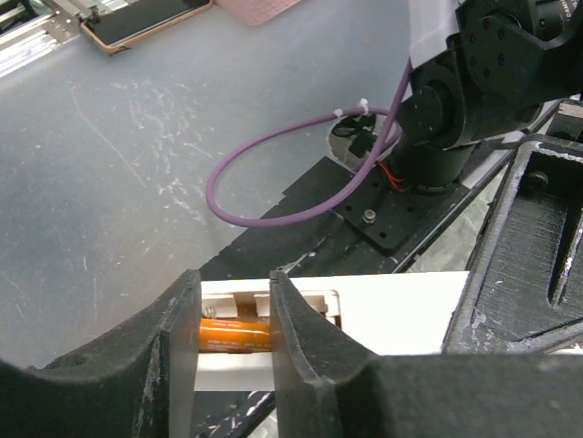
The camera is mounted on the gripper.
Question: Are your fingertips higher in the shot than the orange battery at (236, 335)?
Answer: yes

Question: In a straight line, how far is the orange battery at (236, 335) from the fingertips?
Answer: 0.019 metres

